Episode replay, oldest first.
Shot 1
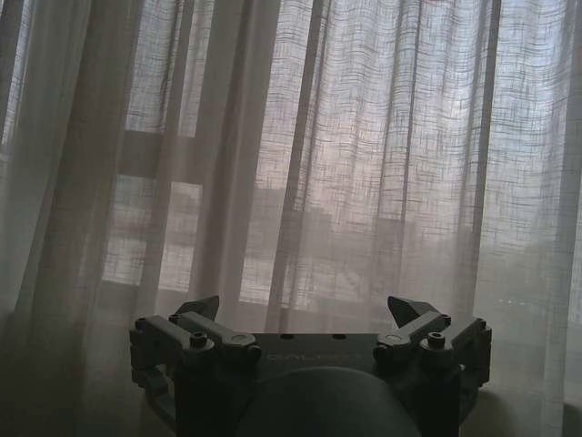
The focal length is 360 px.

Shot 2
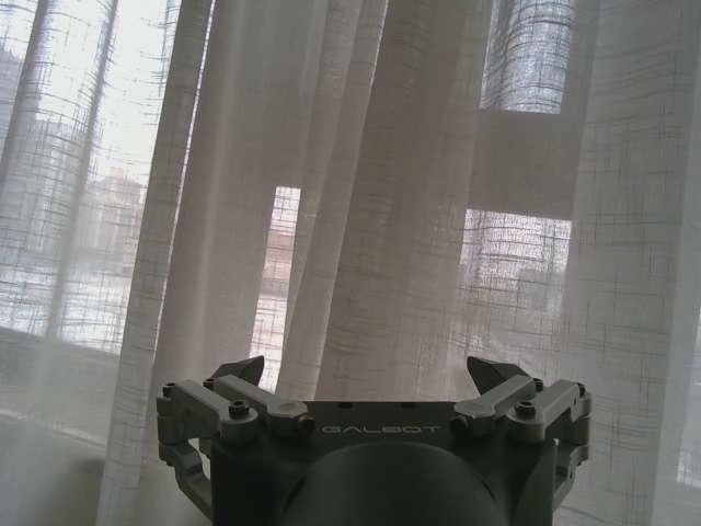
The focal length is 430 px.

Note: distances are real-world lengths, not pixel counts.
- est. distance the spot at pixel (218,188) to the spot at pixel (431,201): 223 mm.
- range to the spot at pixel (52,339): 460 mm.
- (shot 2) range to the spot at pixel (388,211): 381 mm.
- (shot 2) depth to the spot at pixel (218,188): 452 mm.
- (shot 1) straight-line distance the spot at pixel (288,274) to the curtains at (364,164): 310 mm.
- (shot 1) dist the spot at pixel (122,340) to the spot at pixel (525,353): 915 mm.
